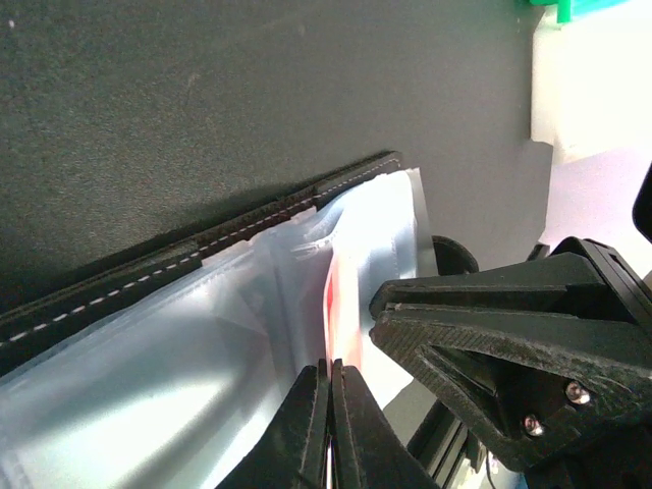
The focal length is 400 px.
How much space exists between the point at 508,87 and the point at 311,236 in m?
0.252

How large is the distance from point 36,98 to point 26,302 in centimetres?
3.2

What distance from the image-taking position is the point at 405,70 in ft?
0.515

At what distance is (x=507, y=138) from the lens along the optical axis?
30.8 cm

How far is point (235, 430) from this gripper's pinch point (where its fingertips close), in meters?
0.026

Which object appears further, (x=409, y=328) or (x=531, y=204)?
(x=531, y=204)

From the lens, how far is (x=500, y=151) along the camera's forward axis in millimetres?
292

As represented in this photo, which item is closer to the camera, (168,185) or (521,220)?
(168,185)

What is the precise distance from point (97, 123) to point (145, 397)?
51 mm

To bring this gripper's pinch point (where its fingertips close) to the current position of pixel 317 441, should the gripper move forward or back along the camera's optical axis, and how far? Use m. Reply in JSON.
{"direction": "back", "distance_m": 0.036}

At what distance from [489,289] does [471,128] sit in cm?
13.0

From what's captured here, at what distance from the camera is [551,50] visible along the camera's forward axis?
31.3 cm

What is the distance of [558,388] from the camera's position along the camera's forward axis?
126mm

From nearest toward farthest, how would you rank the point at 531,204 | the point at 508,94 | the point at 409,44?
the point at 409,44 → the point at 508,94 → the point at 531,204

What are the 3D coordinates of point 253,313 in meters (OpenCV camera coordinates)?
(-0.018, 0.016, 0.097)

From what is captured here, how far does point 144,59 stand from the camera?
0.073 m

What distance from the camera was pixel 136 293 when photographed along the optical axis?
0.076 m

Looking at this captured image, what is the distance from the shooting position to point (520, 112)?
32.9 centimetres

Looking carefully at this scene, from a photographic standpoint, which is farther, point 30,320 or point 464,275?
point 464,275

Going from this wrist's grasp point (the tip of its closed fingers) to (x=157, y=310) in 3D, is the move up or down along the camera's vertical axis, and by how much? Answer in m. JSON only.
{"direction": "up", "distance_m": 0.021}

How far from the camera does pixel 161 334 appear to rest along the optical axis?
0.255 feet

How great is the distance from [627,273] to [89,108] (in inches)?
7.06

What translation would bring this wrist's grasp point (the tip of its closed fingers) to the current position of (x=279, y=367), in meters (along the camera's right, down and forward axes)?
(-0.013, -0.001, 0.012)

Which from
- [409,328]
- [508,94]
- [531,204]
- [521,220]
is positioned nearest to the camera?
[409,328]

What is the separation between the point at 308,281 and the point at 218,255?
0.030 meters

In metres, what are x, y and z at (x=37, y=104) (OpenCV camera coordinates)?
(-0.044, -0.022, 0.061)

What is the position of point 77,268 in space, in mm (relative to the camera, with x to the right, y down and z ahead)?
(-43, 4, 69)
